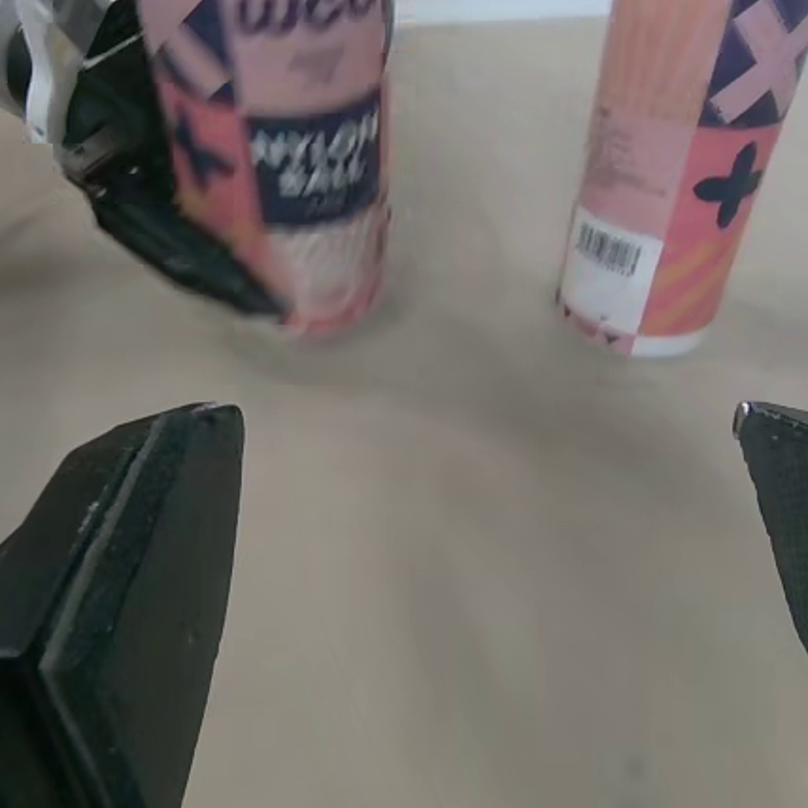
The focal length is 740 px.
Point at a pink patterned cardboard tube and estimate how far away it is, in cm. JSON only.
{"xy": [720, 4], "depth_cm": 21.5}
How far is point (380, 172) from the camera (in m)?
0.240
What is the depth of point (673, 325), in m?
0.279
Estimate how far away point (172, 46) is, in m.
0.200
